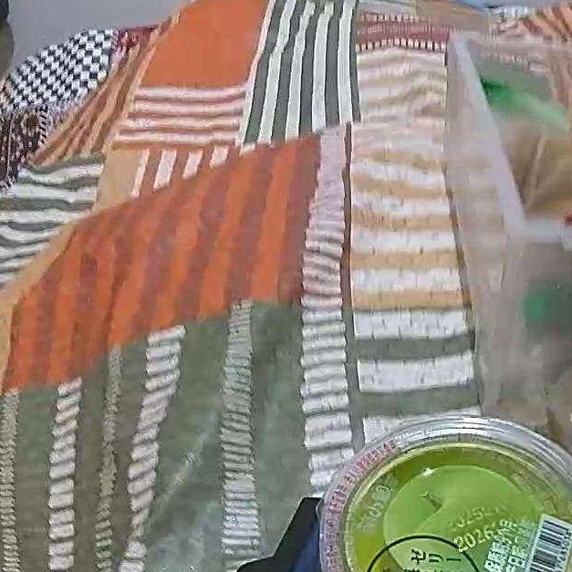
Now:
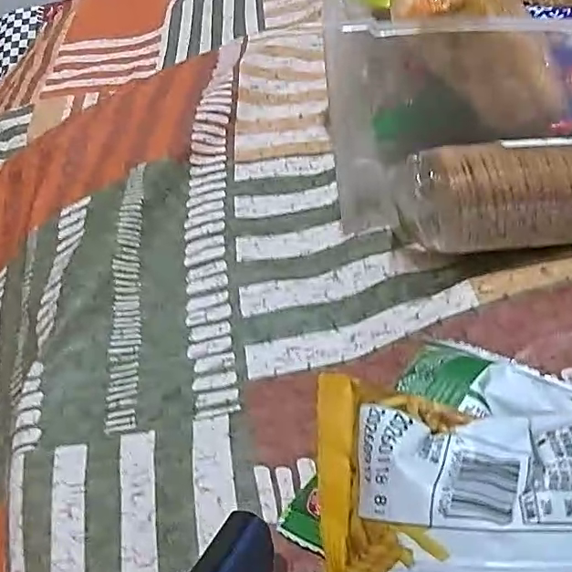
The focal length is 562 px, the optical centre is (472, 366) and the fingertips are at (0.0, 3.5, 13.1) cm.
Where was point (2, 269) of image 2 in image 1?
[76, 379]
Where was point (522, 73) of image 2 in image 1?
out of view
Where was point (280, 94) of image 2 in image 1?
[396, 217]
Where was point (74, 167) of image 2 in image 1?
[160, 272]
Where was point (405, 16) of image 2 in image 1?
out of view
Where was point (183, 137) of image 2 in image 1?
[292, 267]
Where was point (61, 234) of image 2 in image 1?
[151, 368]
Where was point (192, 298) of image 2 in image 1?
[318, 493]
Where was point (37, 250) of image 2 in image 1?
[122, 379]
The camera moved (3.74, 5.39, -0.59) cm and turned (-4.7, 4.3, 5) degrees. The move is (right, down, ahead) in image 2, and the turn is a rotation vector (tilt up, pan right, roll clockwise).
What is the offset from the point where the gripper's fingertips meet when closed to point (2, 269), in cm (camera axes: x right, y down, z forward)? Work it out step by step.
Same point in image 1: (76, 379)
Lens distortion: too large to triangulate
Estimated depth: about 19.9 cm
Right of the camera: about -22.9 cm
Down from the camera: about -4.7 cm
Offset = (right, down, depth) - fingertips = (-22.9, -4.7, 19.9) - (0.0, 3.5, 13.1) = (-22.9, -8.2, 6.8) cm
Between the fingers? no
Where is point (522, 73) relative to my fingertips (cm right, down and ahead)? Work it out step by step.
Same point in image 1: out of view, so can't triangulate
Estimated depth: about 16.4 cm
Right of the camera: about 1.6 cm
Down from the camera: about -9.5 cm
Offset = (right, down, depth) - fingertips = (1.6, -9.5, 16.4) - (0.0, 3.5, 13.1) = (1.6, -13.0, 3.3) cm
Between the fingers? no
